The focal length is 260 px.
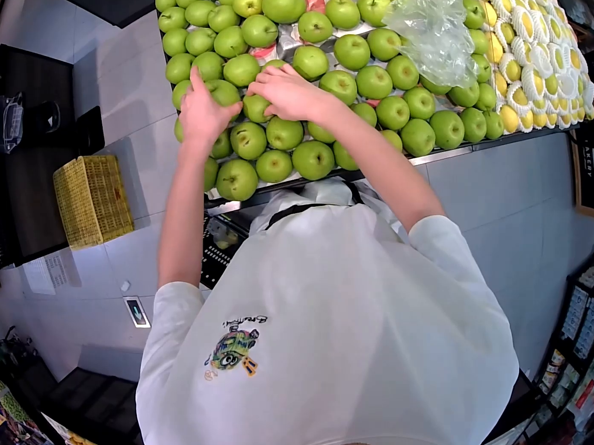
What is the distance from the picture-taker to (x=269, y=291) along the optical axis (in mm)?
310

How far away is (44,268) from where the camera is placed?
1.468m

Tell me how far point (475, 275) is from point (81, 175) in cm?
179.6

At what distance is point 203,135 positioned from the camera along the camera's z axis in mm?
392

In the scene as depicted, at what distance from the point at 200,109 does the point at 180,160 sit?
0.308 ft

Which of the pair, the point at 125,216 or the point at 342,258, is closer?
the point at 342,258

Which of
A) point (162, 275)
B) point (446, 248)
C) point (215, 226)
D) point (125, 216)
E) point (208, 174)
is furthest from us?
point (125, 216)

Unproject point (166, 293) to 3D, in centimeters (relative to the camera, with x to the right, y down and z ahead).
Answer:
(-19.1, 10.8, 34.6)

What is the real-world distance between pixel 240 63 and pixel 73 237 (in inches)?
63.92

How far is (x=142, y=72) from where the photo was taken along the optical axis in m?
1.260

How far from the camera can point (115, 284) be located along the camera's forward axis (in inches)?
67.27

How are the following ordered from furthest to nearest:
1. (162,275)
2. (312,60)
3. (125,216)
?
1. (125,216)
2. (312,60)
3. (162,275)

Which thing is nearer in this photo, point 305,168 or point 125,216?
point 305,168

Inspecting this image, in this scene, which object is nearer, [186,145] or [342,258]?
[342,258]

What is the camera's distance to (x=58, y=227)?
1.162m

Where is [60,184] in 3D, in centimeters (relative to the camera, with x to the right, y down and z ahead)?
(-153.4, -23.5, 118.2)

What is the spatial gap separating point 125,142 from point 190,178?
60.56 inches

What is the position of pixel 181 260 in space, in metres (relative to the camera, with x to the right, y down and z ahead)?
(-0.178, 0.061, 0.379)

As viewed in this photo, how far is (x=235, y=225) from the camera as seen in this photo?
124.8 cm

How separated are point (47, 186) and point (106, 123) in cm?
63.3

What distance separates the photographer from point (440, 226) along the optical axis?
1.127 feet

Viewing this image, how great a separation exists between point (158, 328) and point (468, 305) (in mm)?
388

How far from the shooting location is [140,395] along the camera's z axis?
0.211m
